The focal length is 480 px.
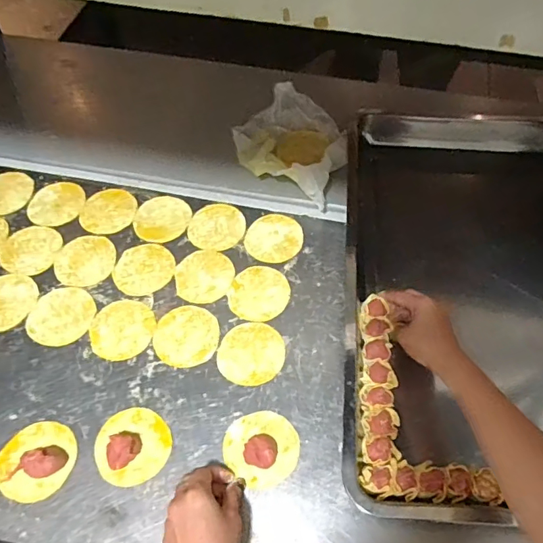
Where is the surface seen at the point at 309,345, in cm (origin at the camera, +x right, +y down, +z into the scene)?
(4.8, 9.4, 59.8)

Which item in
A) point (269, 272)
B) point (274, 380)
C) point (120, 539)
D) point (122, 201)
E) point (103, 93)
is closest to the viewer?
point (120, 539)

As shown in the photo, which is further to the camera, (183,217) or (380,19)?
(183,217)

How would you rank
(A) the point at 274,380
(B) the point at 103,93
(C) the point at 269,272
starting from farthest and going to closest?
1. (B) the point at 103,93
2. (C) the point at 269,272
3. (A) the point at 274,380

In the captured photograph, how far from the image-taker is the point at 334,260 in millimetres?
664

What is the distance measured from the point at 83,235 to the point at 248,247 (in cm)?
23.9

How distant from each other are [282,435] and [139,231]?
0.359 meters

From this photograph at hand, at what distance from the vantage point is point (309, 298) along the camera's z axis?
636mm

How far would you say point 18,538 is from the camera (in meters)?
0.496

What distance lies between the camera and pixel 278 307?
0.627 metres

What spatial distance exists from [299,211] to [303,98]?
0.196 metres

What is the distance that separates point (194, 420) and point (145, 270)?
225 millimetres

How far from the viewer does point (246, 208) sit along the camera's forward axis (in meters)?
0.731

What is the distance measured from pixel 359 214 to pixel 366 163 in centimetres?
11.2

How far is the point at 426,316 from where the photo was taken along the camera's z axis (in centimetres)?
51.7

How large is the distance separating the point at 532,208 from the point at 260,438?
54.0 cm

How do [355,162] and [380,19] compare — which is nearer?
[380,19]

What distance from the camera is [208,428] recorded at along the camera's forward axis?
1.797 ft

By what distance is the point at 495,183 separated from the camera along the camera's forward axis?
2.521 ft

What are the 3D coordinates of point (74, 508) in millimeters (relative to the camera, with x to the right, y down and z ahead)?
(-207, 250, 507)

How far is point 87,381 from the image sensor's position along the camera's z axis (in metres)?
0.585

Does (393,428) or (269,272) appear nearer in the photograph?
(393,428)

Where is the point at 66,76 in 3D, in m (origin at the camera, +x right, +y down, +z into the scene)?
(-0.371, -0.355, 0.903)
